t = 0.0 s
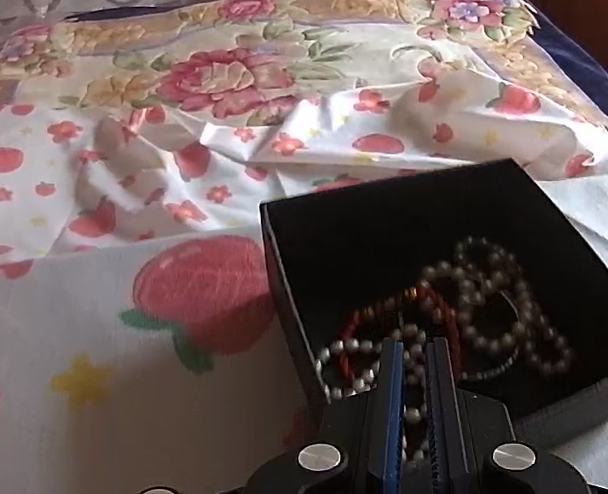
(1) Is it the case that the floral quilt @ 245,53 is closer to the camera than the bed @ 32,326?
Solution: Nope
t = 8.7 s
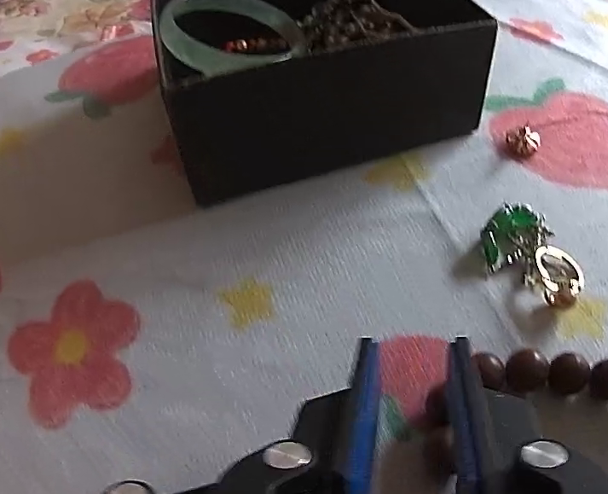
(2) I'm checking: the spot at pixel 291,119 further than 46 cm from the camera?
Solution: Nope
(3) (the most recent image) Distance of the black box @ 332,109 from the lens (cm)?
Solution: Approximately 18.7 cm.
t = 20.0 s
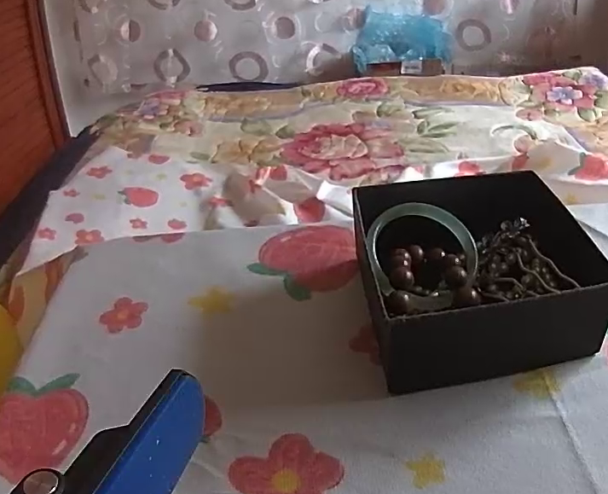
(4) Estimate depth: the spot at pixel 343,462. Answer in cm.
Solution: Close to 23.9 cm.
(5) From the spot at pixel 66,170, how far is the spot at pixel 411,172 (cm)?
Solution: Looks like 73.1 cm.
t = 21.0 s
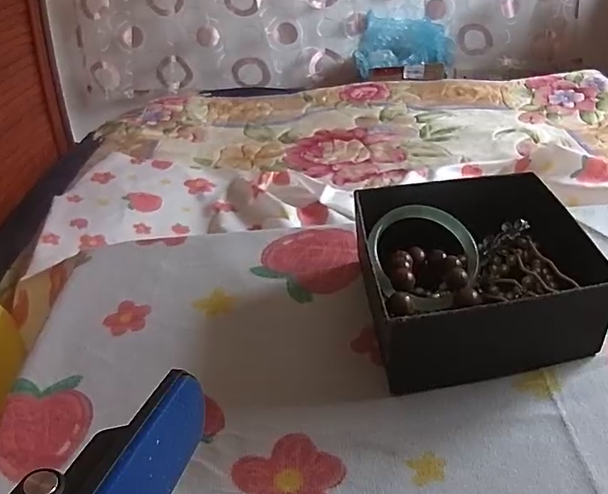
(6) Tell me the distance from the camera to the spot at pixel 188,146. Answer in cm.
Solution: About 122.2 cm from the camera.
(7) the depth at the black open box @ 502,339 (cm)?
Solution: Close to 24.9 cm.
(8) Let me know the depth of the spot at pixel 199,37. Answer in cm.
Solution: Estimated at 200.1 cm.
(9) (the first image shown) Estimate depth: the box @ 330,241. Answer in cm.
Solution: It's roughly 23.8 cm from the lens.
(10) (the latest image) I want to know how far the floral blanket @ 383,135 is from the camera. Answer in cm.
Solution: The floral blanket @ 383,135 sits about 121.3 cm away.
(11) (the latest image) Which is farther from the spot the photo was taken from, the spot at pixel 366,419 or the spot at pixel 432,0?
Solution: That's the spot at pixel 432,0.
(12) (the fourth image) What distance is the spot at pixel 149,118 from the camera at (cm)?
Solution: 134.0 cm or so.
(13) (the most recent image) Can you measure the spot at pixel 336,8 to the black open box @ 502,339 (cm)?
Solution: My estimate is 196.2 cm.
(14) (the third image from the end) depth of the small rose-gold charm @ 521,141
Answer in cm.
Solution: About 20.9 cm.
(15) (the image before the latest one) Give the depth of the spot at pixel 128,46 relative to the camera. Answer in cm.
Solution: Maybe 201.4 cm.
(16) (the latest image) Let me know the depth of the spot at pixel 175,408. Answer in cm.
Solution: About 10.5 cm from the camera.
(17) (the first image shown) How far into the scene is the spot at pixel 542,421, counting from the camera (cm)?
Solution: I'd estimate 15.1 cm.
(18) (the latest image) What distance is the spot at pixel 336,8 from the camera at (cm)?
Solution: 194.1 cm from the camera.
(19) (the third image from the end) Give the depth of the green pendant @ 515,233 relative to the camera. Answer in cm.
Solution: The green pendant @ 515,233 sits about 17.8 cm away.
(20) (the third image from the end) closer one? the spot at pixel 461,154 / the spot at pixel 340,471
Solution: Going with the spot at pixel 340,471.
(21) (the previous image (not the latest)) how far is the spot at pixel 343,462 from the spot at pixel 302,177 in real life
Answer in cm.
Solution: Looks like 75.7 cm.
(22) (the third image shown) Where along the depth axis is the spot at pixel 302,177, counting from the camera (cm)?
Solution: Its depth is about 96.0 cm.
